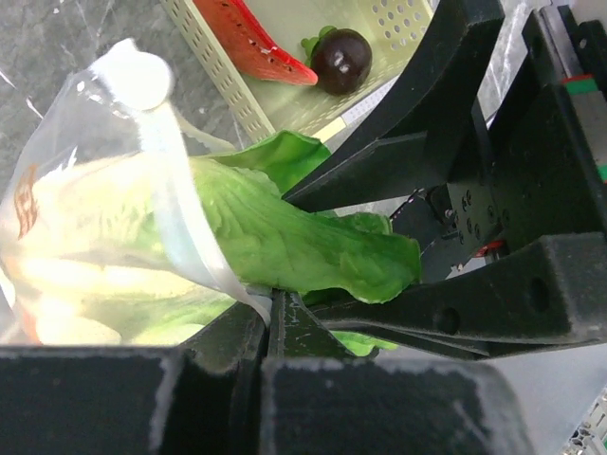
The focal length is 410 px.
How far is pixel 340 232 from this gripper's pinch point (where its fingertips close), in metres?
0.029

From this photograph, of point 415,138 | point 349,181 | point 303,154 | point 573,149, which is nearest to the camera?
point 573,149

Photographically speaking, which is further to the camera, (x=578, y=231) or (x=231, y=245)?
(x=231, y=245)

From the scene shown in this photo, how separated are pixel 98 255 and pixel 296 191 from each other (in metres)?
0.084

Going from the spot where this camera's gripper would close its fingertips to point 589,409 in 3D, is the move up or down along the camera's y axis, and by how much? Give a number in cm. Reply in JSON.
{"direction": "down", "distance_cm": 28.5}

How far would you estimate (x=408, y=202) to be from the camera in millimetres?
504

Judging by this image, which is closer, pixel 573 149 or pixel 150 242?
pixel 573 149

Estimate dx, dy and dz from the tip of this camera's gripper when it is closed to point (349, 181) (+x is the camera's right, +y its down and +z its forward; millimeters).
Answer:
(29, -38, 26)

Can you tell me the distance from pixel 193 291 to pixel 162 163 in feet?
0.138

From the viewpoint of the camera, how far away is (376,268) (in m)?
0.147

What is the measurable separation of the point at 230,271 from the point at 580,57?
4.30 inches

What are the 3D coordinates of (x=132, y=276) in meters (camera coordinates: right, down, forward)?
(-0.056, 0.016, 0.132)

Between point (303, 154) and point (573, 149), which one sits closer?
point (573, 149)

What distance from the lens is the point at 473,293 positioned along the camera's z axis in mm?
111

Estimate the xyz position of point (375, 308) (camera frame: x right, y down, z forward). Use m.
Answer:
(0.025, 0.028, 0.144)

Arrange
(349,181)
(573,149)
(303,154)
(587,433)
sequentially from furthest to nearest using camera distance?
(587,433) → (303,154) → (349,181) → (573,149)

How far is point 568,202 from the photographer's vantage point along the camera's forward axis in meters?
0.099

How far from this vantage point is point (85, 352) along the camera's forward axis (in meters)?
0.034

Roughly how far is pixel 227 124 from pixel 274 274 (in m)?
0.313

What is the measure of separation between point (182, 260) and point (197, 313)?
0.024m

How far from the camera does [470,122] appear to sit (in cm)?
15.3

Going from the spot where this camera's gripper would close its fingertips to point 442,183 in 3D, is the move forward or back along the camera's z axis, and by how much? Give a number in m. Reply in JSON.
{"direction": "forward", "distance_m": 0.043}

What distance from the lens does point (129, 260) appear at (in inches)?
5.13

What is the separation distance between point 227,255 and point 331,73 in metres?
0.319

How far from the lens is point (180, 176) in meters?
0.123

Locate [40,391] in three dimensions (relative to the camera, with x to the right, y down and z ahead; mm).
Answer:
(-21, 13, 32)

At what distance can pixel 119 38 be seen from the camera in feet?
1.203
